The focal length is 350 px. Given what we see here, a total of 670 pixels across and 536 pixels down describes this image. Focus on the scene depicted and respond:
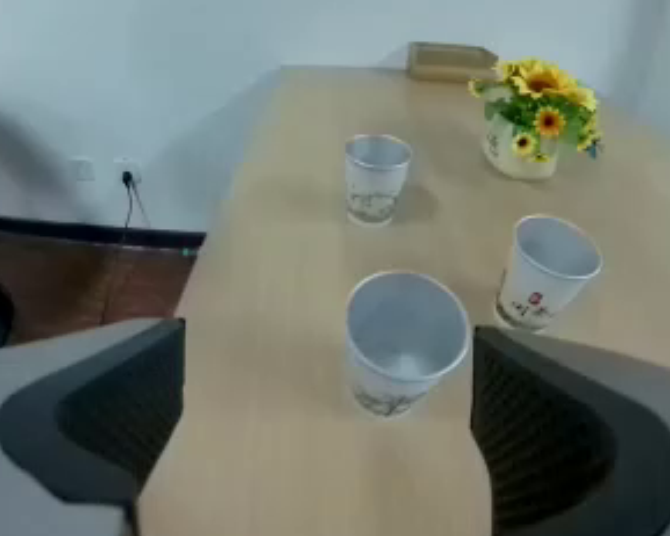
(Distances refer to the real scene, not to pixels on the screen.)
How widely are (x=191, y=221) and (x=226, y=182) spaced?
0.858ft

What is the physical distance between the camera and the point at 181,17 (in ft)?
2.57

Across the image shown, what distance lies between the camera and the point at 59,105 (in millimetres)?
966

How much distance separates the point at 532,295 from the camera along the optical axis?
0.27 m

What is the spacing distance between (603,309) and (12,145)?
6.060 ft

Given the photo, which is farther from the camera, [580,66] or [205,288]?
[580,66]

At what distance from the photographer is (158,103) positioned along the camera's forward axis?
980mm

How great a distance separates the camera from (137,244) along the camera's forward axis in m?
1.43

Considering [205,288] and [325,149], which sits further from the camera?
[325,149]

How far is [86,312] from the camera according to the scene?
1247 mm

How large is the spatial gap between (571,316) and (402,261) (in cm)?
17.7

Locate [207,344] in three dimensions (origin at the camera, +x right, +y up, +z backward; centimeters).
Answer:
(-10.3, -6.6, -28.8)

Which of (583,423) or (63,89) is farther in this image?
(63,89)

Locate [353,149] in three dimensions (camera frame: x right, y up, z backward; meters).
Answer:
(0.022, 0.131, -0.376)

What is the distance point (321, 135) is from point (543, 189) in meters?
0.36

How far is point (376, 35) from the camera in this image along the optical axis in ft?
2.77

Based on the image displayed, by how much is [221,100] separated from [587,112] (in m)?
0.98

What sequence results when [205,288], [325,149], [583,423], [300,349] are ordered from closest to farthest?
[583,423] → [300,349] → [205,288] → [325,149]

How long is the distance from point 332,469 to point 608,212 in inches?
18.80

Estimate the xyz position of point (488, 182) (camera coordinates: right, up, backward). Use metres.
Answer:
(0.223, 0.115, -0.476)

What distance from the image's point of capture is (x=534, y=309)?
11.02 inches

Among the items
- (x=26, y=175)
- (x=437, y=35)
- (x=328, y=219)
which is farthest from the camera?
(x=26, y=175)

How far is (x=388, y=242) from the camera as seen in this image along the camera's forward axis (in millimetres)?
385
